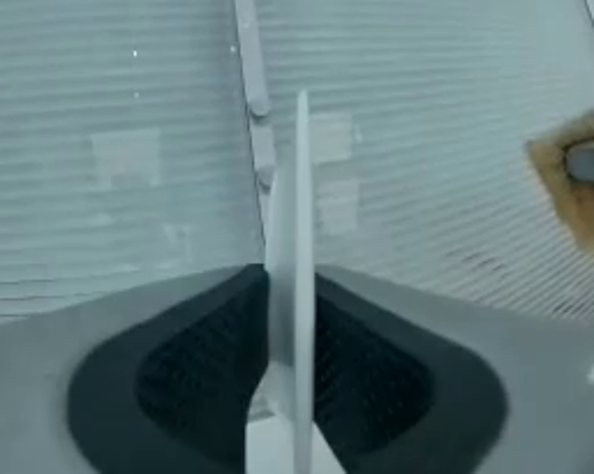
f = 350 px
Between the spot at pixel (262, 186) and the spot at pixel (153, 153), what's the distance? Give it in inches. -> 6.2
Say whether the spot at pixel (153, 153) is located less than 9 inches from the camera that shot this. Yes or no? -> No.
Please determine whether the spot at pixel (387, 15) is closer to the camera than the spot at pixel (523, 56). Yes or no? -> Yes.
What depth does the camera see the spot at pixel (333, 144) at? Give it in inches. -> 20.9
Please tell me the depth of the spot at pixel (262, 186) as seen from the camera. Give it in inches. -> 18.9
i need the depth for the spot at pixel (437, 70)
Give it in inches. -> 22.9
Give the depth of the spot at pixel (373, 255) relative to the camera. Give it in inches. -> 22.9
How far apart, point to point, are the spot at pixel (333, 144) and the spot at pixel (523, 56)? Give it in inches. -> 21.9
